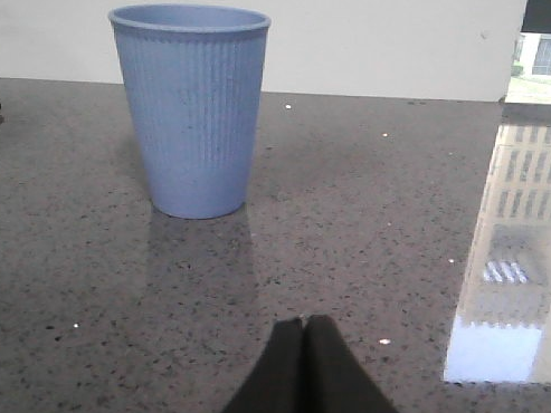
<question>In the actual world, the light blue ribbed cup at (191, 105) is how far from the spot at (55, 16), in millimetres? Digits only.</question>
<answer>338</answer>
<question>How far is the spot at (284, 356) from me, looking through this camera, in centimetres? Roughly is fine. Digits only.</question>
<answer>9</answer>
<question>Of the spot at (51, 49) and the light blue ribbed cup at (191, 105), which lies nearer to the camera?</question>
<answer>light blue ribbed cup at (191, 105)</answer>
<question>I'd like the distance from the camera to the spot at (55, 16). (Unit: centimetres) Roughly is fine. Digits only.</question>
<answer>54</answer>
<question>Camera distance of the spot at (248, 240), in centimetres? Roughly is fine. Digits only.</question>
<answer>30</answer>
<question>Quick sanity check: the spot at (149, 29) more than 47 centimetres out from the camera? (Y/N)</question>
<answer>N</answer>
